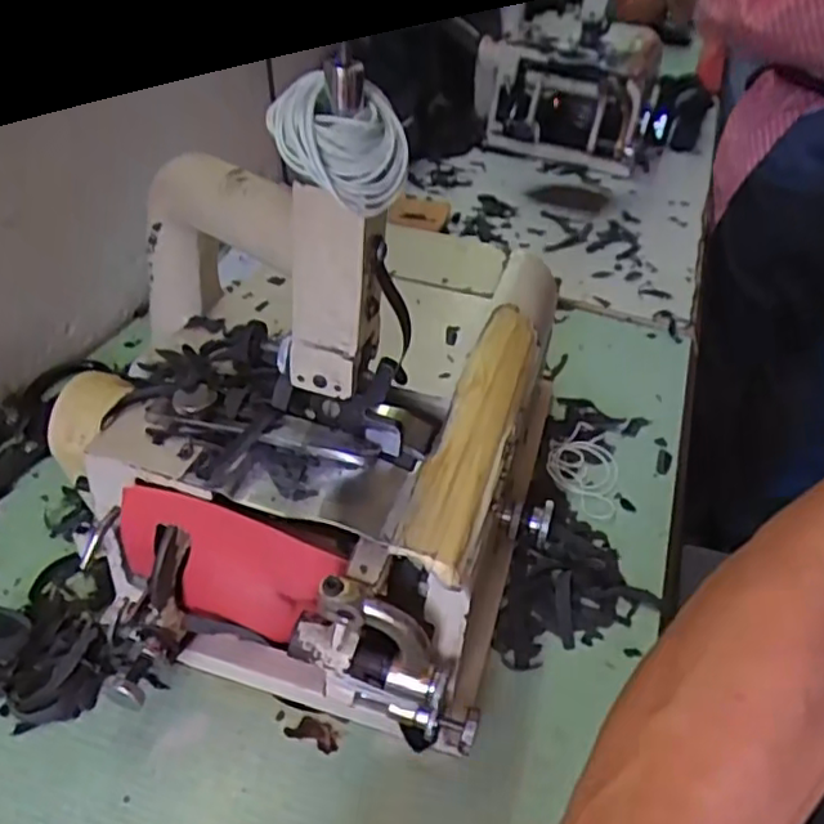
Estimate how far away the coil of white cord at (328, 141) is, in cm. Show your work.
Edge pixels: (271, 103), (406, 182)
True span ≈ 6.9 cm
Span in the image = √((406 − 271)² + (182 − 103)²) = 156 px
Focal length ≈ 760 px
Depth = focal length × true span / span in the image = 760 × 6.9 / 156 = 33.6 cm
